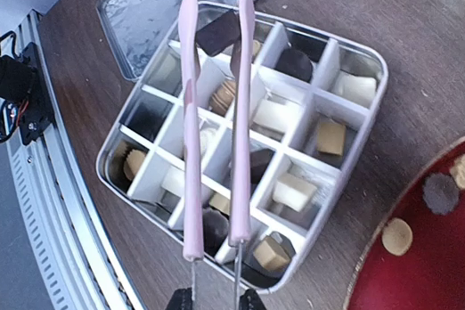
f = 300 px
Tell me whether the red plate at [427, 292] has to head closer to the camera or farther from the camera to reach the grey divided box at [148, 126]. -> farther
Is the grey divided box at [148, 126] sitting left or right of the red plate at [427, 292] in the photo? -> left
Which direction, right or left, gets the grey divided box at [148, 126] over to the tan round at [397, 232]? -> right
Looking at the grey divided box at [148, 126], would the tan round at [397, 232] have to come closer to the camera or go farther from it to end up there? -> farther
For the gripper to move toward the red plate at [427, 292], is the correct image-space direction up or down? -> down
Is the tan round at [397, 232] located up or down from the grey divided box at [148, 126], as seen in the picture? -> down
